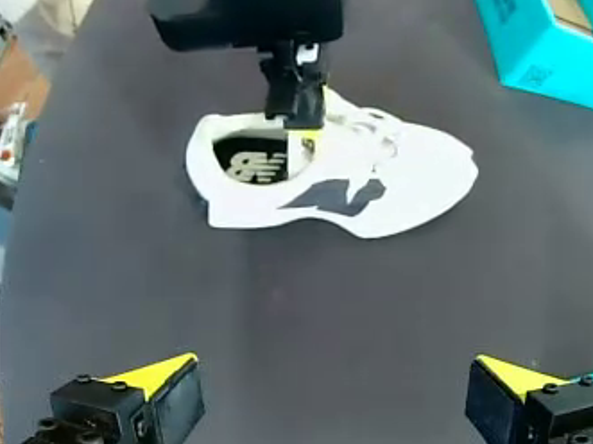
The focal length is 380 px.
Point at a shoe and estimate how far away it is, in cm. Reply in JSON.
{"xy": [357, 170], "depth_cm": 32.2}
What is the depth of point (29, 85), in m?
1.166
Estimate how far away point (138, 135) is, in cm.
39.2
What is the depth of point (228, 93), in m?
0.420
